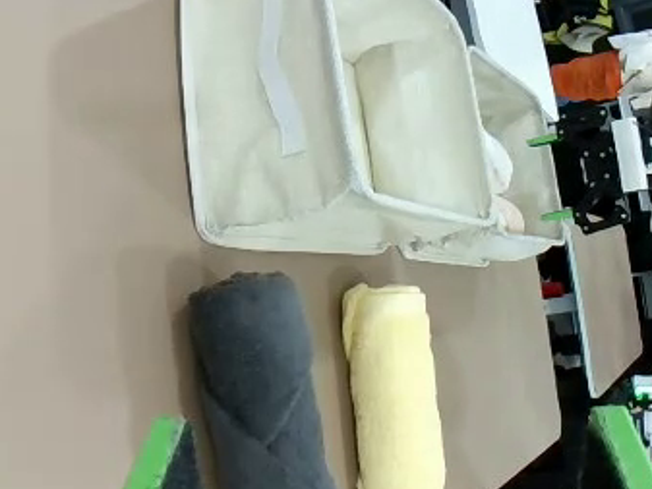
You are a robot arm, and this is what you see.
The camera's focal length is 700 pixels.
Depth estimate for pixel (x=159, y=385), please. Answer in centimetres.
43.5 cm

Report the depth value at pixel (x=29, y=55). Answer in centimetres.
38.8 cm

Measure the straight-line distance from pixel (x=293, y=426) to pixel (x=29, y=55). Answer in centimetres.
28.2 cm

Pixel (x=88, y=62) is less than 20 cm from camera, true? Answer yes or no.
no

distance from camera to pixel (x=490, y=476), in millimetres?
863 mm

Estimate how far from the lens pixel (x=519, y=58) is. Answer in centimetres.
144.5 cm

